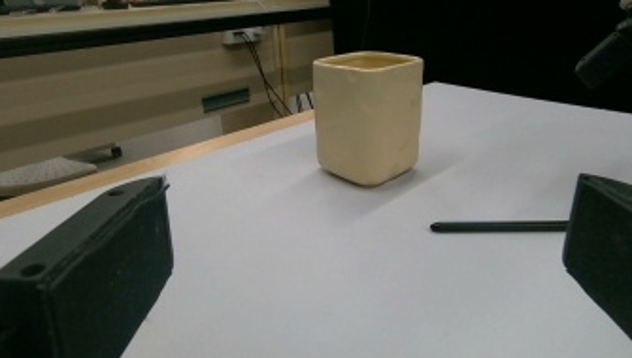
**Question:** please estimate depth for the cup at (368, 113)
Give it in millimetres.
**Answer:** 340

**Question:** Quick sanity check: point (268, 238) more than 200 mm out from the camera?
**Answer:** Yes.

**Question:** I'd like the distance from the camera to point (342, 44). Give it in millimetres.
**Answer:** 1541

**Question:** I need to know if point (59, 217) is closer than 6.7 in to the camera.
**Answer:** No.

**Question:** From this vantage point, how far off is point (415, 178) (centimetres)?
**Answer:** 39.3

